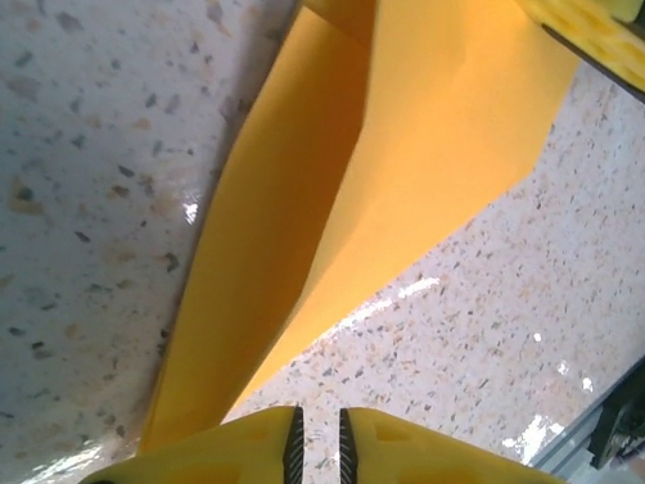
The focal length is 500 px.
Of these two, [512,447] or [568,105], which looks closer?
[568,105]

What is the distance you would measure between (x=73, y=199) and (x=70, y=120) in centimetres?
1.1

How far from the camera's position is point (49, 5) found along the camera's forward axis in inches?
2.40

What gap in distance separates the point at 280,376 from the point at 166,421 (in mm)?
29

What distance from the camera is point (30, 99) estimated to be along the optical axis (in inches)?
2.50

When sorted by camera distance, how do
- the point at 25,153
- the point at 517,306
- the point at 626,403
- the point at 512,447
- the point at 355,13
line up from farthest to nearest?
the point at 626,403, the point at 512,447, the point at 517,306, the point at 355,13, the point at 25,153

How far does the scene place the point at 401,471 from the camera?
0.067 m

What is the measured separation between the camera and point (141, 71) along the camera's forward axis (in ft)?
0.232

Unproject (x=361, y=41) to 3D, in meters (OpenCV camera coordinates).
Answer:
(0.007, -0.036, 0.091)

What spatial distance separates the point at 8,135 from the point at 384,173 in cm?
7.1

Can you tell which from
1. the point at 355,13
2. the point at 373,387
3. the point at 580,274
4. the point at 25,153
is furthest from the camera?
the point at 580,274

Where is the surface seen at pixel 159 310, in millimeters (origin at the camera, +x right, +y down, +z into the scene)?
(-29, 12, 88)

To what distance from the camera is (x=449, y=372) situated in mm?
168

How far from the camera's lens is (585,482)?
376mm

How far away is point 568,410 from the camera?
280mm

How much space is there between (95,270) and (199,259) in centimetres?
1.7

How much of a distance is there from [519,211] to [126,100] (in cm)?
12.3

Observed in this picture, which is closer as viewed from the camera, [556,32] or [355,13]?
[355,13]

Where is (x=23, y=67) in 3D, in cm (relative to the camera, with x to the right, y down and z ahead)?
(-3.8, -2.2, 6.2)

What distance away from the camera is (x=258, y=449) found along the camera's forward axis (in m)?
0.071

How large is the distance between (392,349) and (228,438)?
75 millimetres

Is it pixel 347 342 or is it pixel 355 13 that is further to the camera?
pixel 347 342

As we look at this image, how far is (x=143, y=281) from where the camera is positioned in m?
0.084
